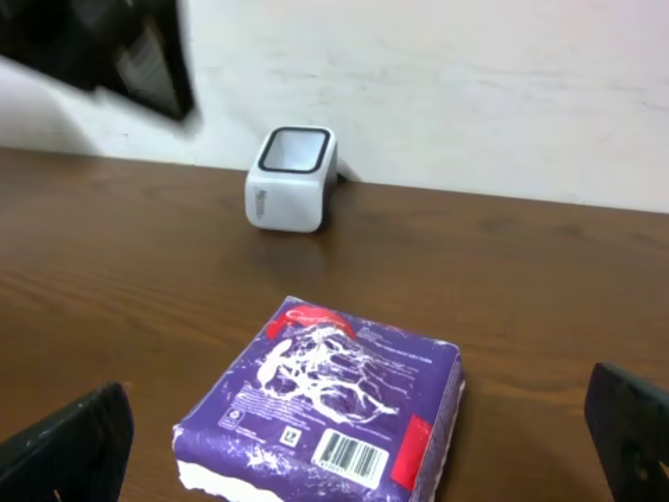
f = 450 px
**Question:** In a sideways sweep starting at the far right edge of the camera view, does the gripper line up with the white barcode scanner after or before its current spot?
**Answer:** After.

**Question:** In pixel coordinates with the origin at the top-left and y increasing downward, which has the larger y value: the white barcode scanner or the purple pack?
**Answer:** The purple pack.

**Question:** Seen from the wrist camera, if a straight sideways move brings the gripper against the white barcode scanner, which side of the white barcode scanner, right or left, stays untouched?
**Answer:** Left.

